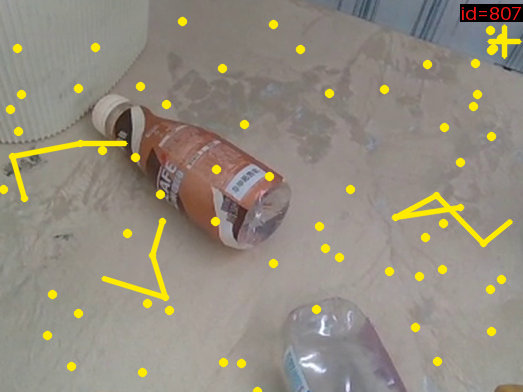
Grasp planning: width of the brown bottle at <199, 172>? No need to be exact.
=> 55 millimeters.
